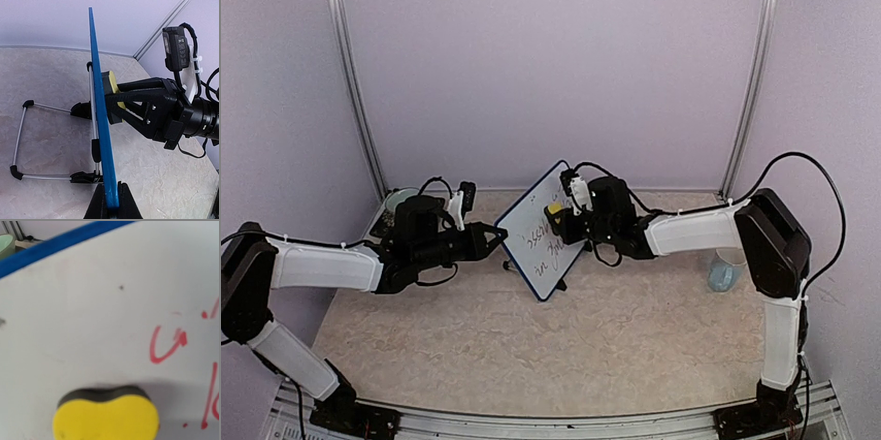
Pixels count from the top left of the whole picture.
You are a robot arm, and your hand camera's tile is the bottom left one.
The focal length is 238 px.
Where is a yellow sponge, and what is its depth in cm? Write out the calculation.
Pixel: (106, 423)
Edge pixels: (55, 414), (158, 414)
Size in pixels = 158 - 55 = 103 px
Actual size ≈ 3.4 cm
Distance from the camera = focal length · actual size / size in pixels = 238 · 3.4 / 103 = 7.9 cm
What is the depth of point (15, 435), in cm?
8.9
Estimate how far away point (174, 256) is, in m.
0.09
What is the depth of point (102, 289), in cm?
8.6
